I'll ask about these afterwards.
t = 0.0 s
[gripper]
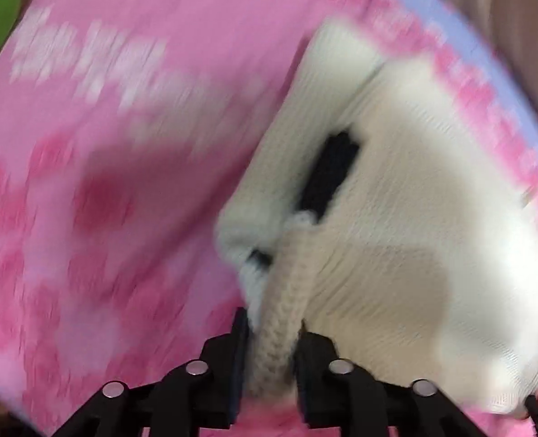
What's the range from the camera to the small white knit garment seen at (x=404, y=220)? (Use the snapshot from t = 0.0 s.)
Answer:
approximately 7 in
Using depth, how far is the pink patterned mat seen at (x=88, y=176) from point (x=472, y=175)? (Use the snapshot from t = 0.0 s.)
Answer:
approximately 13 in
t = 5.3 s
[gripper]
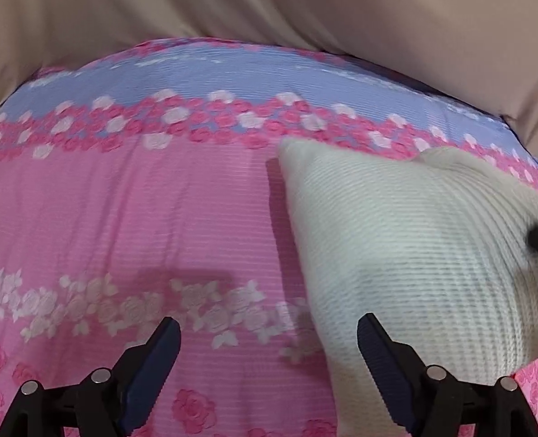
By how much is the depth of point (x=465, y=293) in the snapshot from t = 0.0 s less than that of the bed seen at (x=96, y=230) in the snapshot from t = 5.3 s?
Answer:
2 in
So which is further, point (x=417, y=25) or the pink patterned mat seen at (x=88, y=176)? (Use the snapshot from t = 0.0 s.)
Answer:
point (x=417, y=25)
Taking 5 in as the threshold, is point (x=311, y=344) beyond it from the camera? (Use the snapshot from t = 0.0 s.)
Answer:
no
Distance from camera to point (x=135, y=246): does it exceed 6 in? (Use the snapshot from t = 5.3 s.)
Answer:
yes
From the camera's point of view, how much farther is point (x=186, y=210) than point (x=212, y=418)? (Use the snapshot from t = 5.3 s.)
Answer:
approximately 4 in
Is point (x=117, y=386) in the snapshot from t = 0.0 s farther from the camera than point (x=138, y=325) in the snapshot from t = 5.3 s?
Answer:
no
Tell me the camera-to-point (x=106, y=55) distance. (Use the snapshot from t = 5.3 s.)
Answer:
approximately 19 in
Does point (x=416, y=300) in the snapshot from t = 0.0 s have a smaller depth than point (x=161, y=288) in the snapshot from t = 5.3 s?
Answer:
yes
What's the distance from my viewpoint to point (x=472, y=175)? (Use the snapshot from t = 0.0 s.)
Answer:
approximately 9 in
